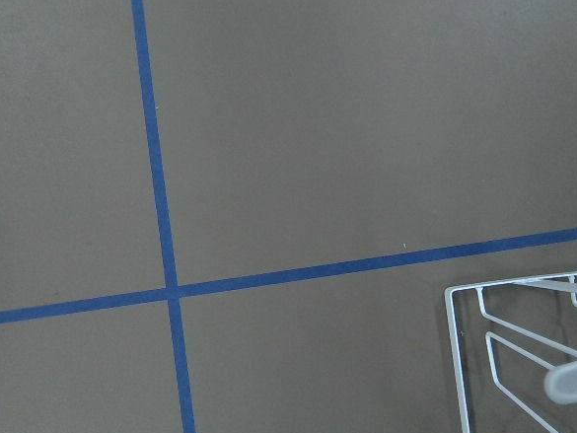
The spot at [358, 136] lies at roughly 0.401 m from the camera.
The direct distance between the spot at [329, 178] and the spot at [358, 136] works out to 0.045 m.
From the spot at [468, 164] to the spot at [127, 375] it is 0.345 m.
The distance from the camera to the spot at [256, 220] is 0.398 m.
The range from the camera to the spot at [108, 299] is 0.396 m.
